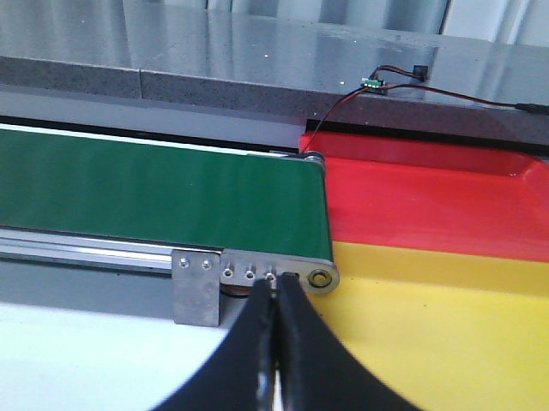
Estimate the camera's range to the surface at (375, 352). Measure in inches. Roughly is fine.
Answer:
Around 12 in.
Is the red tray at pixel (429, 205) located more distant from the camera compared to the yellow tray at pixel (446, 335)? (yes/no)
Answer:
Yes.
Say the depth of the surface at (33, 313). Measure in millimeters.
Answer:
Around 316 mm.
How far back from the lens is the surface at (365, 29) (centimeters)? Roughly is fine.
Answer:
Around 98 cm.
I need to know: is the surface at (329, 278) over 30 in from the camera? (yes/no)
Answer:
No.
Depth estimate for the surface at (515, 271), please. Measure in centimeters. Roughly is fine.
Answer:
Around 37 cm.
